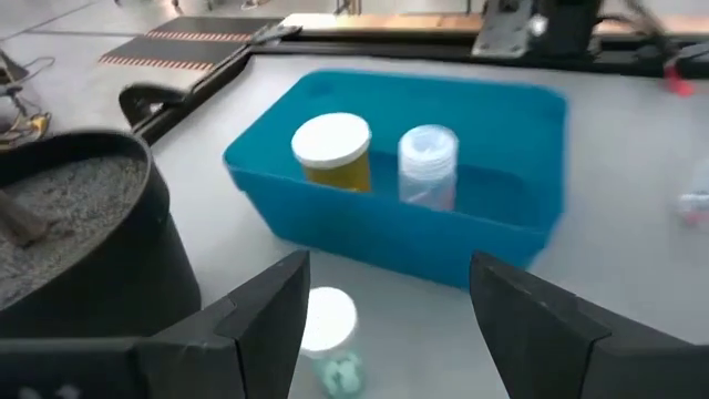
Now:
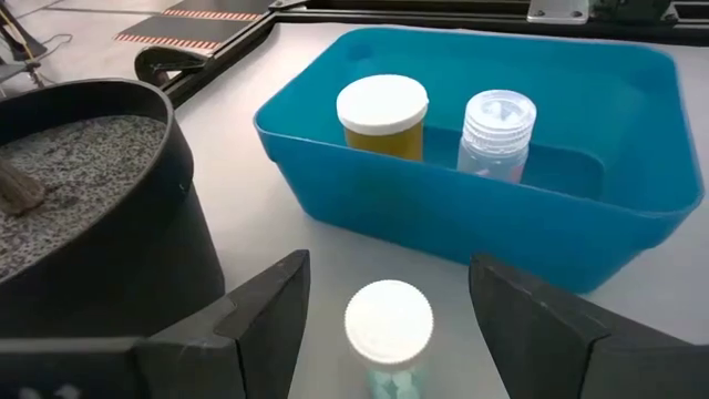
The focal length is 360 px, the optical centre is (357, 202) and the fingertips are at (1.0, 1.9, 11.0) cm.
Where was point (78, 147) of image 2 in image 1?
[71, 188]
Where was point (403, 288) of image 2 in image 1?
[333, 294]
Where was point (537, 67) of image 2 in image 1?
[464, 103]
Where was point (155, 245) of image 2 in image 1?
[139, 267]
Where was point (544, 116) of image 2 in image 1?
[474, 143]
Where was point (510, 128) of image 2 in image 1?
[435, 159]
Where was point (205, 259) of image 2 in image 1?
[183, 277]
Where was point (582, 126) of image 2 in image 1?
[504, 151]
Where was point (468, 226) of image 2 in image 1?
[400, 242]
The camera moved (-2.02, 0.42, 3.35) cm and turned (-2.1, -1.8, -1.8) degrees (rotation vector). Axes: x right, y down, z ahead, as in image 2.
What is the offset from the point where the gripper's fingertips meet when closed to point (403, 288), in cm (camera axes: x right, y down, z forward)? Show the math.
Same point in image 1: (333, 294)
Lens distortion: small
Corrected for the turn = (333, 294) rotated by (2.1, 1.8, 1.8) degrees = (342, 279)
Parallax in x = 342 - 403 = -61 px
Pixels from centre = 342 - 357 = -15 px
Depth = (focal length * move right - pixels from centre * move ahead) / parallax = (360 * (-2.02) - (-15) * 3.35) / (-61) = (-727.2 - (-50.25)) / (-61) = -676.95 / (-61) = 11.1 cm
Right of the camera = (x - centre x) * depth / focal length = (403 - 357) * 11.1 / 360 = 1.4 cm
Down from the camera = (y - centre y) * depth / focal length = (288 - 202) * 11.1 / 360 = 2.7 cm
Offset = (right, down, depth) - fingertips = (1.4, 2.7, 11.1) - (1.0, 1.9, 11.0) = (0.4, 0.8, 0.1) cm
Would the fingertips close on that exact spot? yes
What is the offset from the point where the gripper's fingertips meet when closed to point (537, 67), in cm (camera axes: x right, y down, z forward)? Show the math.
Same point in image 1: (464, 103)
Lens distortion: small
Corrected for the turn = (464, 103) rotated by (2.1, 1.8, 1.8) degrees = (481, 91)
Parallax in x = 481 - 537 = -56 px
Pixels from centre = 481 - 357 = 124 px
Depth = (focal length * move right - pixels from centre * move ahead) / parallax = (360 * (-2.02) - 124 * 3.35) / (-56) = (-727.2 - 415.4) / (-56) = -1142.6 / (-56) = 20.4 cm
Right of the camera: about 10.3 cm
Down from the camera: about -7.8 cm
Offset = (right, down, depth) - fingertips = (10.3, -7.8, 20.4) - (1.0, 1.9, 11.0) = (9.3, -9.7, 9.4) cm
Would the fingertips close on that exact spot? no
